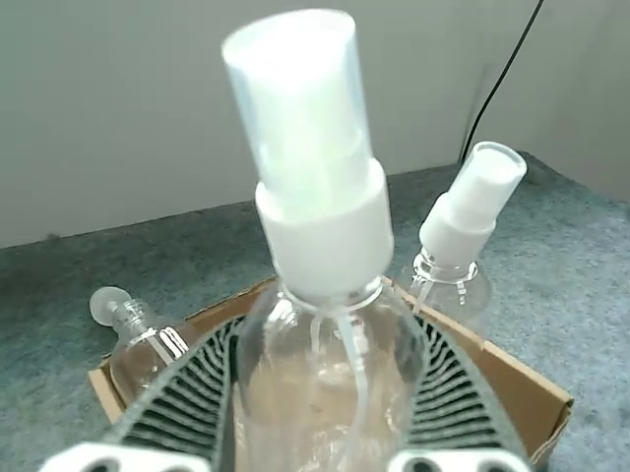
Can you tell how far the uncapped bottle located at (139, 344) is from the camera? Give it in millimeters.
Its depth is about 201 mm.
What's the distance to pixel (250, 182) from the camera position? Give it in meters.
The camera is 0.427 m from pixel (250, 182).
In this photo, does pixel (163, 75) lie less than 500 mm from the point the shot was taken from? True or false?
true
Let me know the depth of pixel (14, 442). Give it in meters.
0.219 m, roughly.
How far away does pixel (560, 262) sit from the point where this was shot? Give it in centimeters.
Depth: 34.3 cm.
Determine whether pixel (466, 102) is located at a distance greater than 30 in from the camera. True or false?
false
